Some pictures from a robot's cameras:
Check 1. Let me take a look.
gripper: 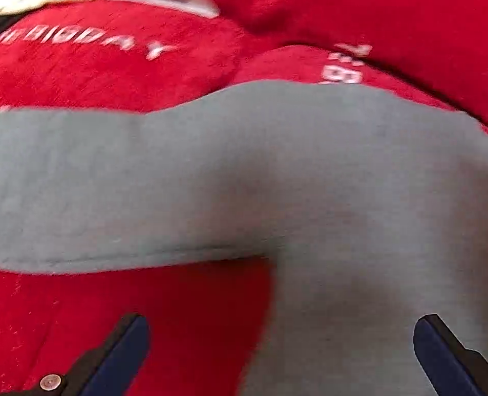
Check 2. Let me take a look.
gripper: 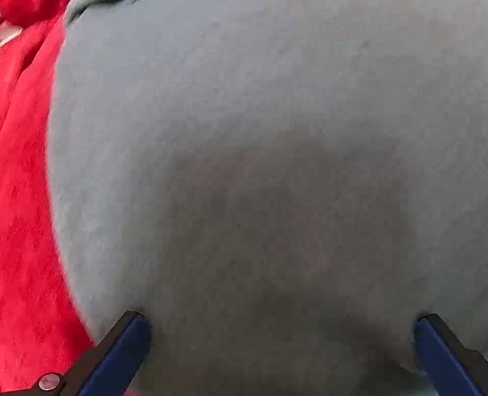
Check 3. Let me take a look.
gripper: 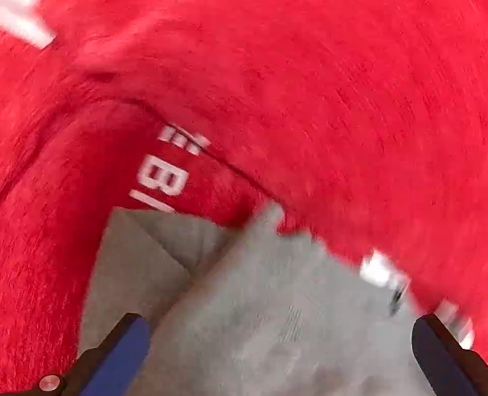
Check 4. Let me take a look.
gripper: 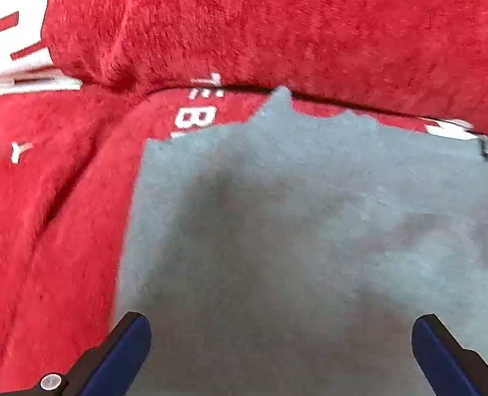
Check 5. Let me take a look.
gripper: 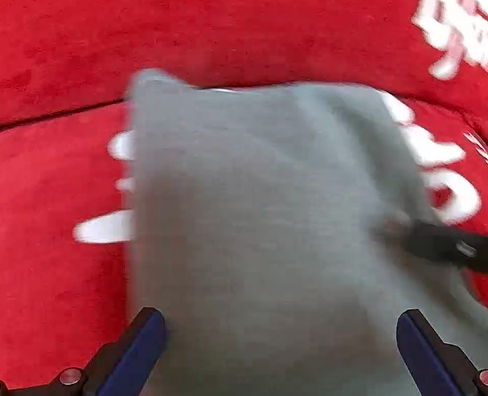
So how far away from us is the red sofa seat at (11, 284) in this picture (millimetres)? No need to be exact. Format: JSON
{"result_mm": 185}
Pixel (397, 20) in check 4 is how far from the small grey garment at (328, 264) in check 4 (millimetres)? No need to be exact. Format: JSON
{"result_mm": 176}
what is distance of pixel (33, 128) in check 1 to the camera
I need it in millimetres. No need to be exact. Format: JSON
{"result_mm": 168}
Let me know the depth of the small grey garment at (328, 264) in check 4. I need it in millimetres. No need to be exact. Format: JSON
{"result_mm": 154}
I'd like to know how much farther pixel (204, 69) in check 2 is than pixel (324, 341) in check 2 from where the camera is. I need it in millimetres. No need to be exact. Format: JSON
{"result_mm": 34}
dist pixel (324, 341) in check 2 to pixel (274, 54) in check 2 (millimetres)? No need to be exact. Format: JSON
{"result_mm": 114}
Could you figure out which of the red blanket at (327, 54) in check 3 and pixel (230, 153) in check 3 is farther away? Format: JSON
{"result": "pixel (230, 153) in check 3"}
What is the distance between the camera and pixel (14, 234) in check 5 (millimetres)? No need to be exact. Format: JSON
{"result_mm": 206}
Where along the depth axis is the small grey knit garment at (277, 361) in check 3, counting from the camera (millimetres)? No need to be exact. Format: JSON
{"result_mm": 193}
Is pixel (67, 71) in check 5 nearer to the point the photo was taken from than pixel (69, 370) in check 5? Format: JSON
{"result": false}
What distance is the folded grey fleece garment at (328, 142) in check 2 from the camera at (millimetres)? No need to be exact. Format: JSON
{"result_mm": 111}
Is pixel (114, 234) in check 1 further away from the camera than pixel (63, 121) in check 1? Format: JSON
{"result": false}
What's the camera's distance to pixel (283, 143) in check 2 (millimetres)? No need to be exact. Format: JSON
{"result_mm": 115}
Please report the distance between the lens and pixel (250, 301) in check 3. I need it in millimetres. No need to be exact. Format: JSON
{"result_mm": 205}
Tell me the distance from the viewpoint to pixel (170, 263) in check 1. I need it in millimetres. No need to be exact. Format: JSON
{"result_mm": 133}
